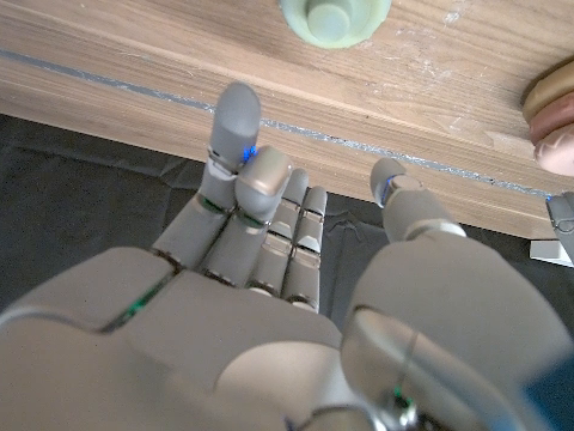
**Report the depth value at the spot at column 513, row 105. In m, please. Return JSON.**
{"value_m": 0.228}

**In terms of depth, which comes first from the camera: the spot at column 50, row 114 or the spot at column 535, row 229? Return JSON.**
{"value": "spot at column 50, row 114"}

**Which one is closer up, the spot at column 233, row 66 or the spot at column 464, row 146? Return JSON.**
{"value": "spot at column 233, row 66"}

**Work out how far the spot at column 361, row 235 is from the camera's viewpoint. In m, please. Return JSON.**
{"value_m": 0.637}

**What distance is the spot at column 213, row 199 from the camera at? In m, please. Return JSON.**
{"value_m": 0.101}

